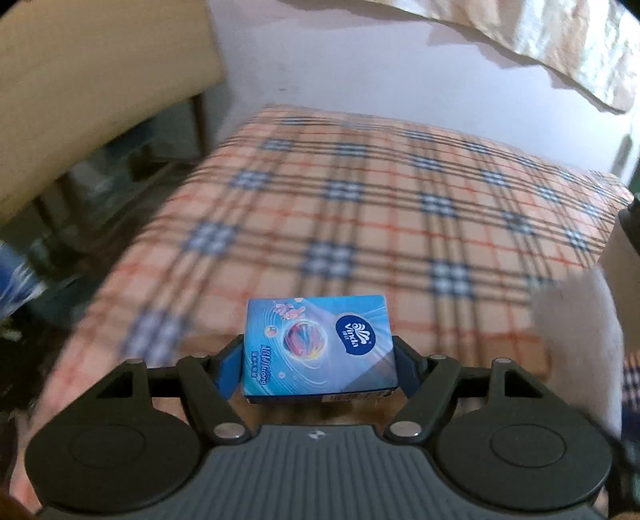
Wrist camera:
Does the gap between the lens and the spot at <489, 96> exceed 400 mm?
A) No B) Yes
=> B
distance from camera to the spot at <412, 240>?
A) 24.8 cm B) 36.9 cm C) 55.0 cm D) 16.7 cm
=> A
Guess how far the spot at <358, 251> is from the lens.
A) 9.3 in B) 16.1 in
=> A
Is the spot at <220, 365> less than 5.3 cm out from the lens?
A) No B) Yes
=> A
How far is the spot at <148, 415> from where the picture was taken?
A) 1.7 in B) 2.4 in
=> B
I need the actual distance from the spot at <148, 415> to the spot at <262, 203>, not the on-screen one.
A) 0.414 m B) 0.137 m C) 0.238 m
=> C
